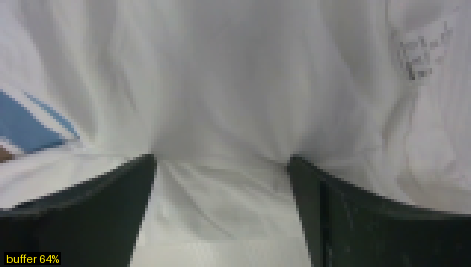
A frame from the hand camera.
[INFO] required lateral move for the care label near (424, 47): Right.
